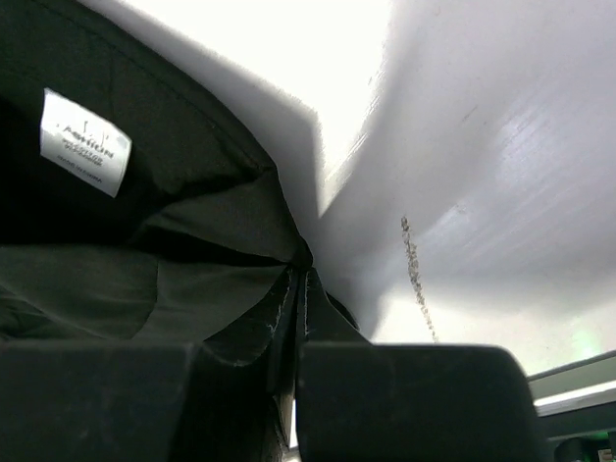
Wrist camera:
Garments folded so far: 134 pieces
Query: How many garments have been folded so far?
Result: So far, 134 pieces have been folded.
Query: Estimate the depth separation of the point at [409, 208] relative to the point at [602, 96].
Result: around 3.7 centimeters
Query: The label at pixel [85, 142] or the point at [393, 339]: which one is farther away from the camera?
Result: the point at [393, 339]
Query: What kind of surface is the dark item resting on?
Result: A pale, smooth, shiny surface
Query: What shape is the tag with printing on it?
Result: Roughly rectangular
Query: Can you tell how far the point at [592, 182] is from the camera?
Result: around 9.1 centimeters
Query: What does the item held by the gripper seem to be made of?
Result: It seems to be made of black fabric.
